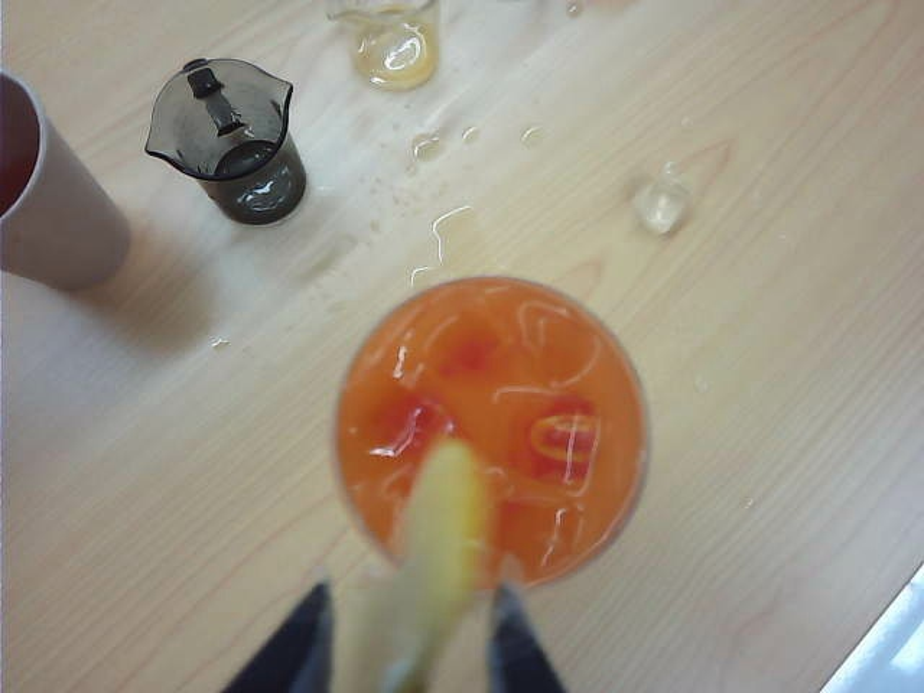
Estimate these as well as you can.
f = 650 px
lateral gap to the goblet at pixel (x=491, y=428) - 1.2 cm to the right.
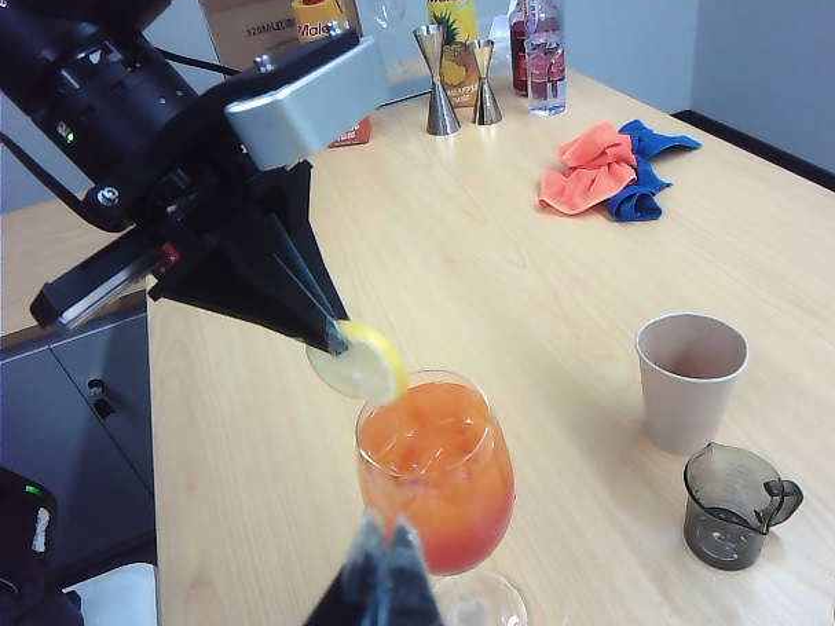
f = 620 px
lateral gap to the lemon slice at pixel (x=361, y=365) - 3.6 cm to the left.
